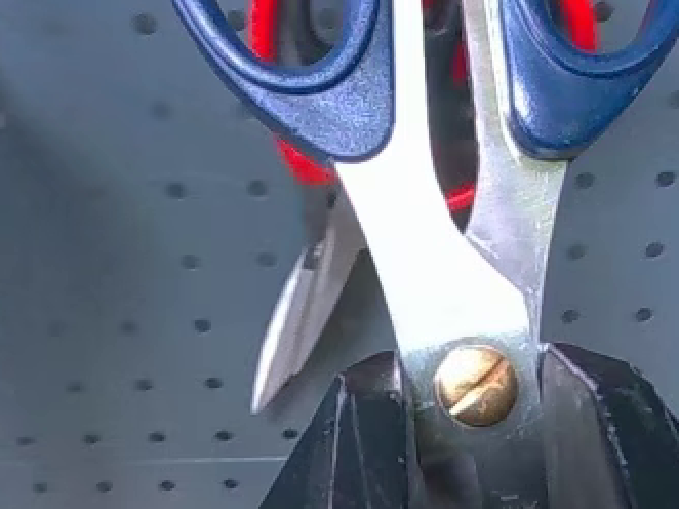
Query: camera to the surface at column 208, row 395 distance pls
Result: 28.6 centimeters
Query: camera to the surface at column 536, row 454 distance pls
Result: 9.6 centimeters
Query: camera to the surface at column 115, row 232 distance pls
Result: 25.6 centimeters
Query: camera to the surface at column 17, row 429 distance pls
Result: 30.2 centimeters
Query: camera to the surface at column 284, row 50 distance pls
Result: 21.0 centimeters
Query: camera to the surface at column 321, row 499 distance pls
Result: 7.0 centimeters
